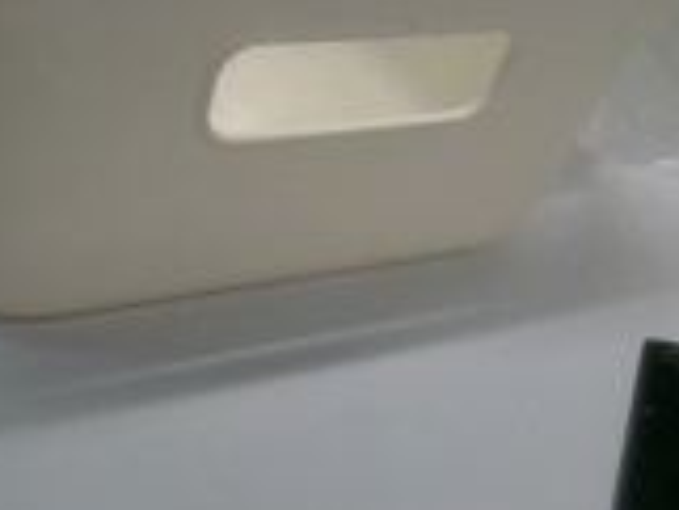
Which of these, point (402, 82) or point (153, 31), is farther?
point (402, 82)

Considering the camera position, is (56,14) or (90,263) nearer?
(56,14)

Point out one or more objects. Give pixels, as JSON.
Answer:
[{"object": "cream plastic bin", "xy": [242, 61]}]

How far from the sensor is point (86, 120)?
0.559 feet

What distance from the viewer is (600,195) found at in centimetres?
31.9

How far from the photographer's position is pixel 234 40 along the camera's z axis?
17.3 cm

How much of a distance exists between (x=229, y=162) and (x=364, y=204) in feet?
0.14

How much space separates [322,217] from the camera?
225mm

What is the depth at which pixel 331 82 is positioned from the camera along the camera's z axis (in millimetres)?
326

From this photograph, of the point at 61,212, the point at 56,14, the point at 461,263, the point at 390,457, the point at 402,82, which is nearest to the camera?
the point at 56,14

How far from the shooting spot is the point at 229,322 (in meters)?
0.23

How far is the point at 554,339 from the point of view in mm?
257

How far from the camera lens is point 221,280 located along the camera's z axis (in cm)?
22.5

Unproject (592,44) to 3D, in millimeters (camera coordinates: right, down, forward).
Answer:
(55, -47, 229)

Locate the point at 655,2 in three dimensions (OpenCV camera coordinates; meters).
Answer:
(0.068, -0.056, 0.231)

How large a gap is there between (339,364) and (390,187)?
0.04m

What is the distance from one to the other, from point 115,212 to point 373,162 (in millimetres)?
62

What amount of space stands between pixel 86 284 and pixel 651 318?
6.22 inches
